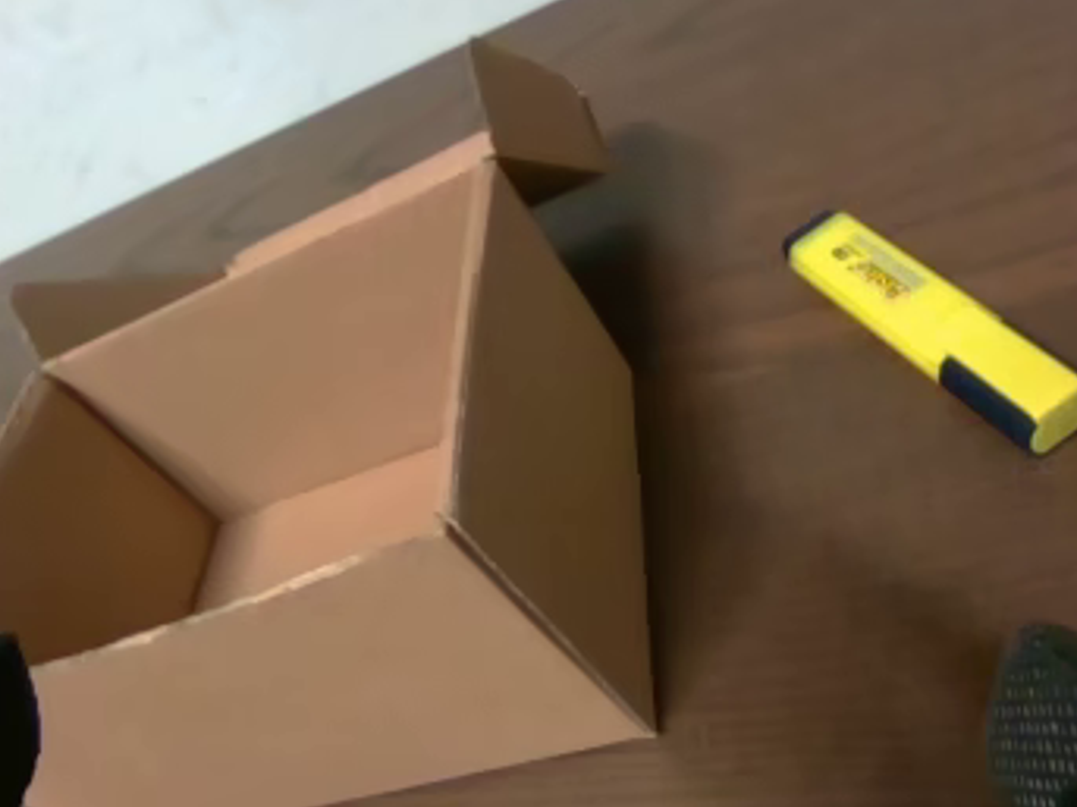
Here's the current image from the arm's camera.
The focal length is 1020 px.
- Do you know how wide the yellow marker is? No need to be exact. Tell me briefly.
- roughly 2cm
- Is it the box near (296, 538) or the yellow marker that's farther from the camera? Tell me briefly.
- I'd go with the box.
